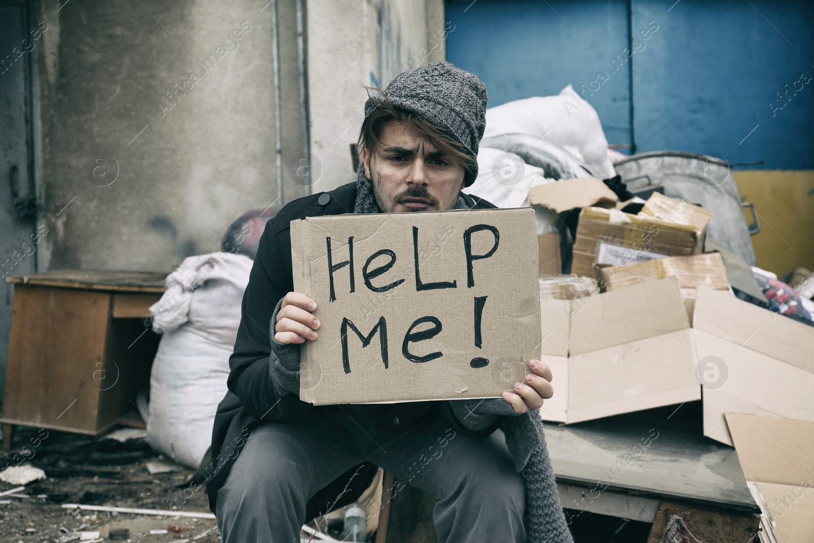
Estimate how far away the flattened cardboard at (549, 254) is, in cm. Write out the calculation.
Edges: (547, 233), (551, 275)
Real span ≈ 19.9 cm
Span in pixels = √((551 − 547)² + (275 − 233)²) = 42 px
Focal length ≈ 610 px
Depth = focal length × real span / span in pixels = 610 × 19.9 / 42 = 289.0 cm
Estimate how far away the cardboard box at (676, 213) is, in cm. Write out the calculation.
Edges: (646, 202), (708, 221)
Real span ≈ 30.7 cm
Span in pixels = √((708 − 646)² + (221 − 202)²) = 65 px
Depth = focal length × real span / span in pixels = 610 × 30.7 / 65 = 288.1 cm
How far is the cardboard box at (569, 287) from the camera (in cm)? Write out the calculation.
Edges: (540, 287), (598, 287)
Real span ≈ 24.6 cm
Span in pixels = 598 − 540 = 58 px
Depth = focal length × real span / span in pixels = 610 × 24.6 / 58 = 258.7 cm
